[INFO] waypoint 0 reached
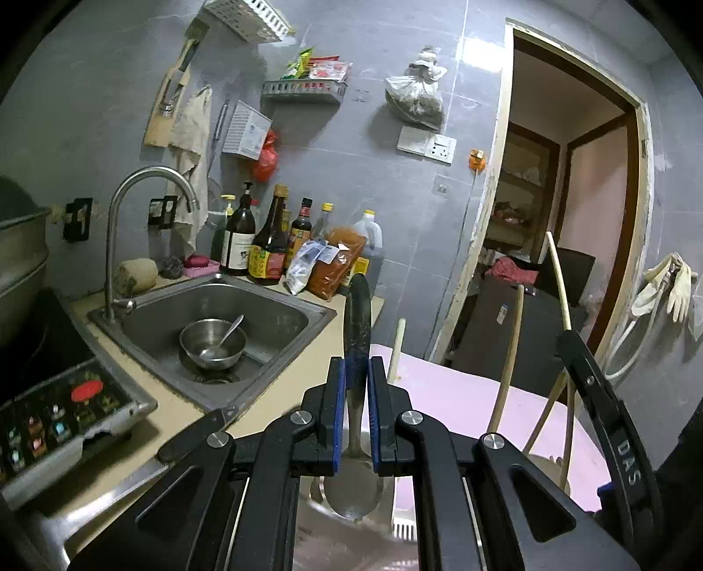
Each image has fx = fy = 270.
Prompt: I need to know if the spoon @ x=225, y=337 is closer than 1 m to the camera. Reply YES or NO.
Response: YES

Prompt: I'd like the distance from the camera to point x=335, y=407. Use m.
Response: 0.085

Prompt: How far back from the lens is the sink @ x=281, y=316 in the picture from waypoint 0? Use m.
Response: 0.623

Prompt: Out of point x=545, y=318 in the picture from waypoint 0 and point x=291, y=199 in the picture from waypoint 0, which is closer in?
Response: point x=291, y=199 in the picture from waypoint 0

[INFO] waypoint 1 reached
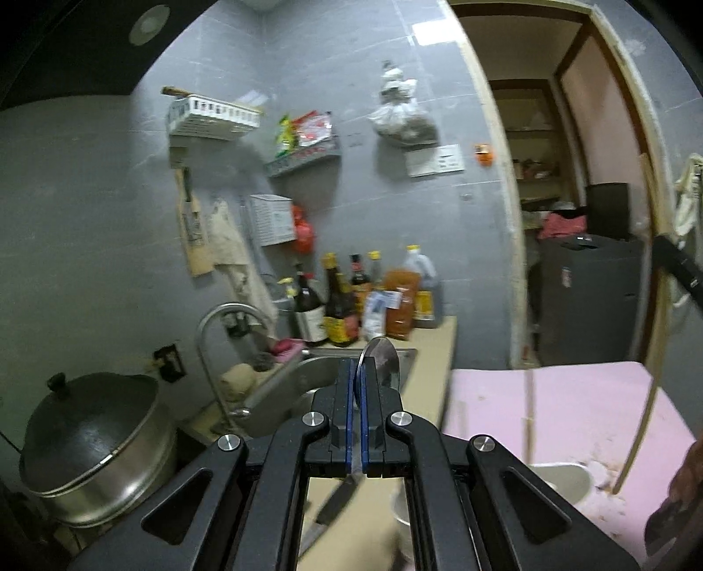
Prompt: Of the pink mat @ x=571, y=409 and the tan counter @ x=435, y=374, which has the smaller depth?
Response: pink mat

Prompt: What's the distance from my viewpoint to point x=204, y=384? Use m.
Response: 0.573

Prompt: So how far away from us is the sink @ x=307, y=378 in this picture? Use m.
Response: 0.761

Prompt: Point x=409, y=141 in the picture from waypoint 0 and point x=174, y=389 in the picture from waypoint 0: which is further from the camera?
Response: point x=409, y=141 in the picture from waypoint 0

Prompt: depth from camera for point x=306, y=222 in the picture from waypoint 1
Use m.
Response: 0.952

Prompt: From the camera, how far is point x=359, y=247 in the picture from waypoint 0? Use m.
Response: 0.713

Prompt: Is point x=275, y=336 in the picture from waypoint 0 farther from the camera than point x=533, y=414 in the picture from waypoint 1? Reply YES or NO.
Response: YES

